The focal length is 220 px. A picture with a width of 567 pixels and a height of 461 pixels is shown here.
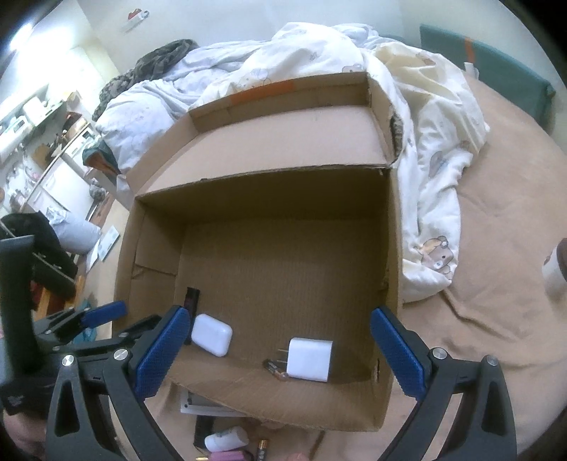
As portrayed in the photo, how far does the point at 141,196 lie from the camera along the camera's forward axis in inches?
8.57

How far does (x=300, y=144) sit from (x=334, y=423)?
0.722 ft

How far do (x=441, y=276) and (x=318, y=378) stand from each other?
6.05 inches

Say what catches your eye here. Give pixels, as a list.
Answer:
- bed (496, 319)

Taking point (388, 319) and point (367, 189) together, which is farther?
point (367, 189)

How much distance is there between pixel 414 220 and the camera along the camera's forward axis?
0.219 meters

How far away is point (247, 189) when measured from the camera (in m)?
0.188

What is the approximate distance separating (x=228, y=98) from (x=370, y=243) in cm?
28.6

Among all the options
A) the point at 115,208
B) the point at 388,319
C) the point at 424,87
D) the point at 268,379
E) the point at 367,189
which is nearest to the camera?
the point at 388,319

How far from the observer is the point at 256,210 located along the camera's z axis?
23.6 centimetres

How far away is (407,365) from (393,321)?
25mm

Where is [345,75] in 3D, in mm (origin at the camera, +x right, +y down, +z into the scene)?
(81, -219, 208)

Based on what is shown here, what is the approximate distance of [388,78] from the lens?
0.734ft

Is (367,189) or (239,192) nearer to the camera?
(367,189)

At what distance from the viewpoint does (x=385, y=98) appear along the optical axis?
0.468 feet

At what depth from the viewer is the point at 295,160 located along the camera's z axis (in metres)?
0.158

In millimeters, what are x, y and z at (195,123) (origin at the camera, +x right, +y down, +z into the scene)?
(-148, -209, 308)

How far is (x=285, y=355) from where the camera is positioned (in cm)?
21.3
